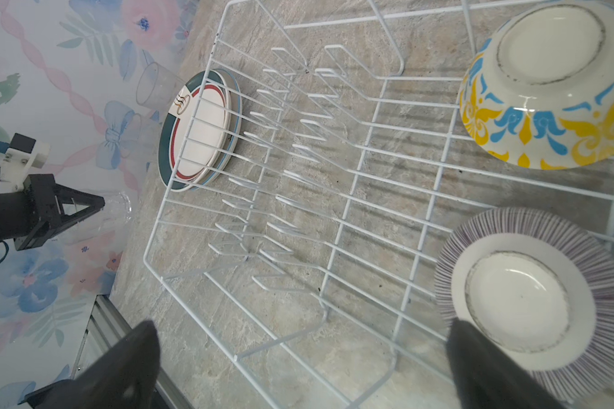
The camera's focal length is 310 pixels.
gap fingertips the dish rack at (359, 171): 26 centimeters
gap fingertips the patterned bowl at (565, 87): 20 centimeters
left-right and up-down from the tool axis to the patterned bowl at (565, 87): right: 16 centimeters, up: 4 centimeters
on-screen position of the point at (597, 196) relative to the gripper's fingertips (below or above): above
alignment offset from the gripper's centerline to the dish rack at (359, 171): right: 7 centimeters, down: 8 centimeters
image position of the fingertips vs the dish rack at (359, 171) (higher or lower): lower
